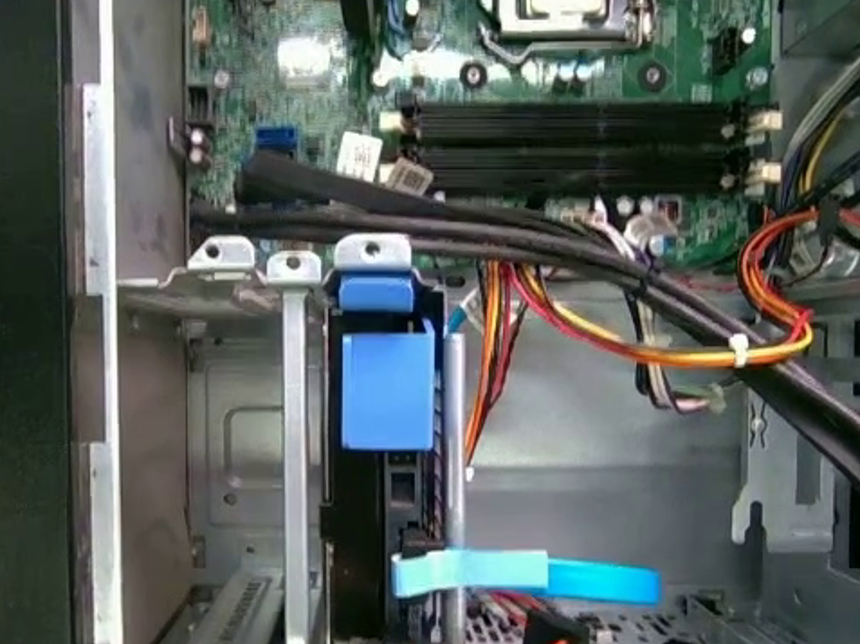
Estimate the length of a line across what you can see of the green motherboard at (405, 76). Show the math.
Physical span ≈ 24.5 cm
Edges: (188, 76), (768, 76)
Span in pixels = 768 - 188 = 580 px
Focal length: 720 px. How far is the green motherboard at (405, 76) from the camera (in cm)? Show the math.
Distance from the camera = focal length * physical span / span in pixels = 720 * 24.5 / 580 = 30.4 cm
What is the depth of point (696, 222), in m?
0.30
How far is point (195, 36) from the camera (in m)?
0.30
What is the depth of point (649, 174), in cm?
29.4
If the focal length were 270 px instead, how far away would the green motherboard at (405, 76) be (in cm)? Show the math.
Distance from the camera = focal length * physical span / span in pixels = 270 * 24.5 / 580 = 11.4 cm
